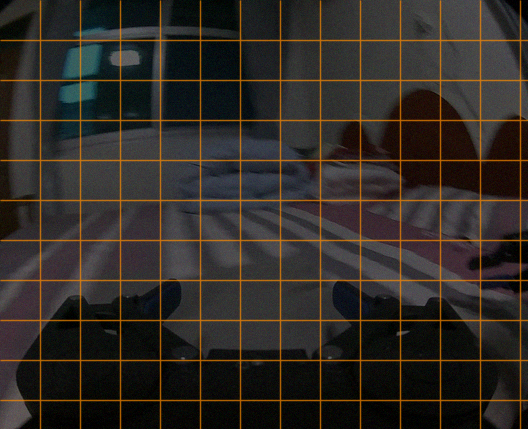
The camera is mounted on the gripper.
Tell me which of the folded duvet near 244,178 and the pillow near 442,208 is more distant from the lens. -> The folded duvet
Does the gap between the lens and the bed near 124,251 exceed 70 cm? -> Nope
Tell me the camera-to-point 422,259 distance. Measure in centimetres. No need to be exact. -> 41 cm
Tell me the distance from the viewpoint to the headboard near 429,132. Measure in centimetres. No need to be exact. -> 96 cm
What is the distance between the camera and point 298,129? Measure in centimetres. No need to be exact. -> 204 cm
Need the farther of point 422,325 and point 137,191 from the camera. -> Point 137,191
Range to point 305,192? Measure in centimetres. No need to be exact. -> 108 cm
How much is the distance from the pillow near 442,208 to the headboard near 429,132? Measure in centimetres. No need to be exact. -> 55 cm
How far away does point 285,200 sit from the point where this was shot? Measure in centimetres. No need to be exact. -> 104 cm
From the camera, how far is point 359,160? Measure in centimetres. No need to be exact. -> 108 cm
